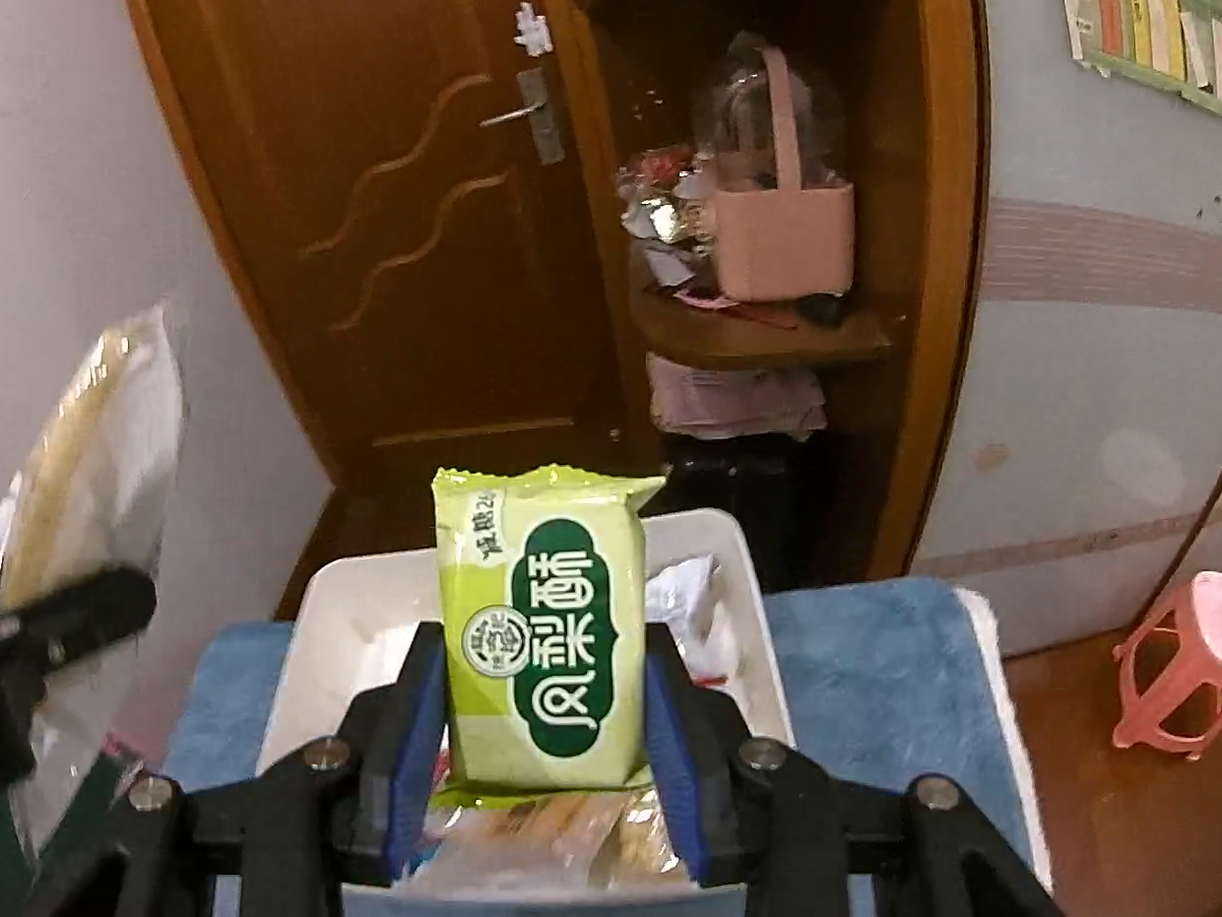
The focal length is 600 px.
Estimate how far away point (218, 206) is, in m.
1.117
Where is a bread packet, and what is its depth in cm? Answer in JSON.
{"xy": [85, 472], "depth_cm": 10.7}
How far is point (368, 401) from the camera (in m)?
1.472
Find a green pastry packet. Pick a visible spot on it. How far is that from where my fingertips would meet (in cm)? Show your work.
Where the fingertips would meet: pixel (544, 648), depth: about 12.9 cm
Green pastry packet: pixel (545, 639), depth: about 10.6 cm
Ahead = object depth - fingertip depth = 10.6 - 12.9 = -2.3 cm
Right of the fingertips: about 0.0 cm
Down from the fingertips: about -0.8 cm
Straight-line distance = sqrt(ahead^2 + right^2 + down^2) = sqrt((-2.3)^2 + 0.0^2 + (-0.8)^2) = 2.4 cm
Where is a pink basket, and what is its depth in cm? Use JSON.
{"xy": [782, 234], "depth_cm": 62.1}
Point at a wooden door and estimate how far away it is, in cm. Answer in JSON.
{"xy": [380, 148], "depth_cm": 103.1}
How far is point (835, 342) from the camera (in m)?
0.610
